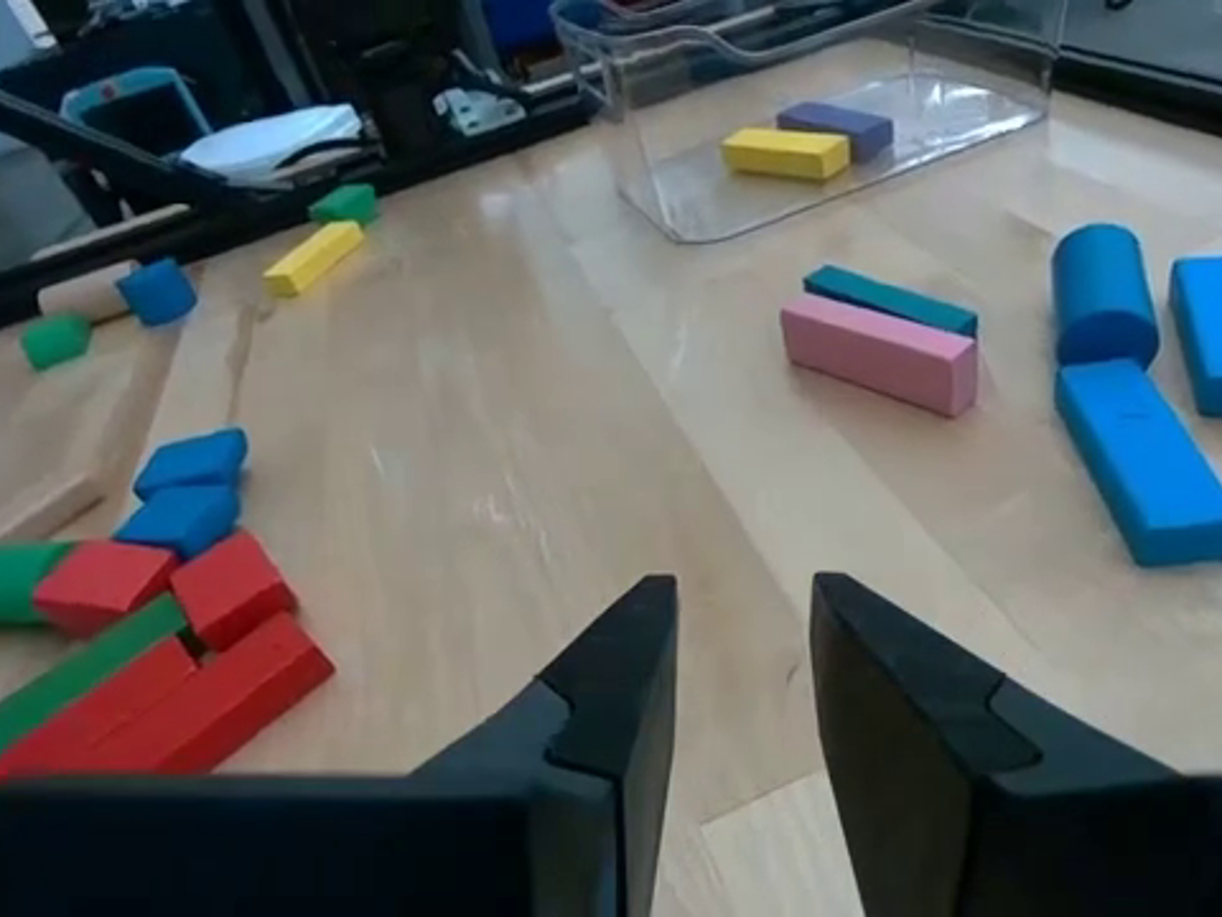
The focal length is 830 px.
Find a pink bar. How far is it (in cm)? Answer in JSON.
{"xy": [899, 357], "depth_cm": 28.4}
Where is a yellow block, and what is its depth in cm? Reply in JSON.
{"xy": [311, 258], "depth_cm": 51.6}
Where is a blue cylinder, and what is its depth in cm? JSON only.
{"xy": [1098, 268], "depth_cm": 28.0}
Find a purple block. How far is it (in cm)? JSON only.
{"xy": [826, 118], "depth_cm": 44.9}
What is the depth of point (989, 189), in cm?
40.5
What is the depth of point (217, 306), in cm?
52.1
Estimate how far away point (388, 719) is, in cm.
23.7
